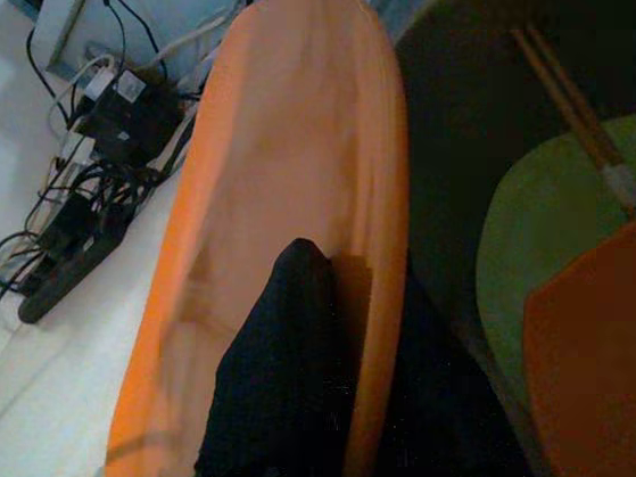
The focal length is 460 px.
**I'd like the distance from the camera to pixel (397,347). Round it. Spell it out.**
seven centimetres

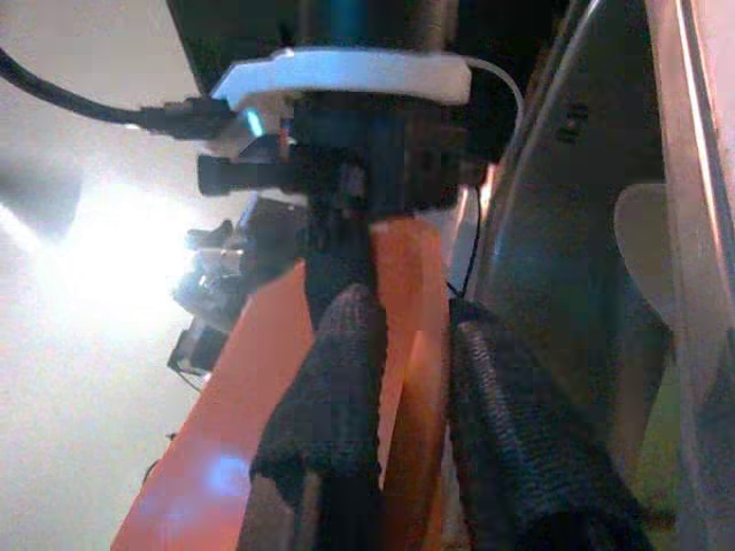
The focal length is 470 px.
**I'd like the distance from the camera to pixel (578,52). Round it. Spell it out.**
thirty-nine centimetres

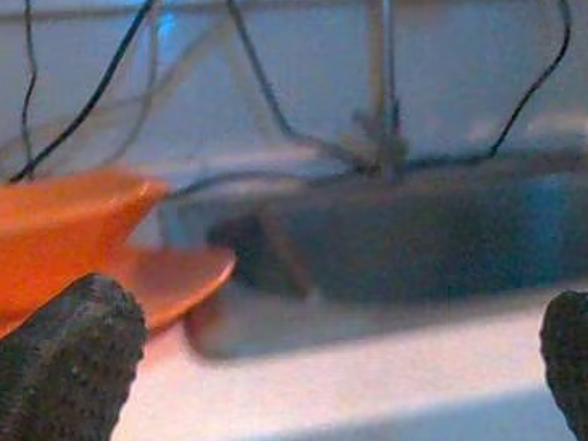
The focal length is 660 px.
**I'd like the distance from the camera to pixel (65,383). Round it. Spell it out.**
seven centimetres

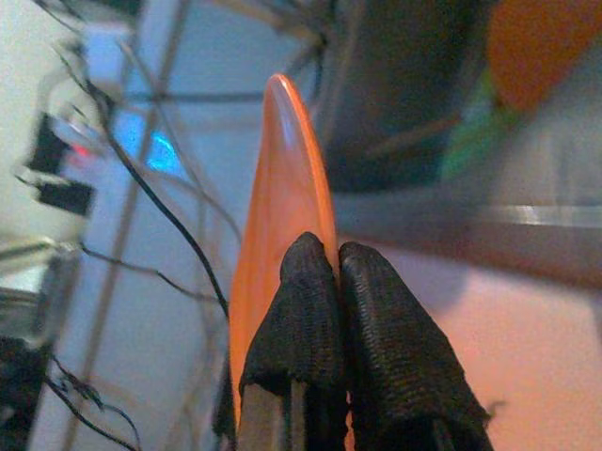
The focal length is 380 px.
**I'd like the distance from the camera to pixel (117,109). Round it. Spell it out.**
forty-six centimetres

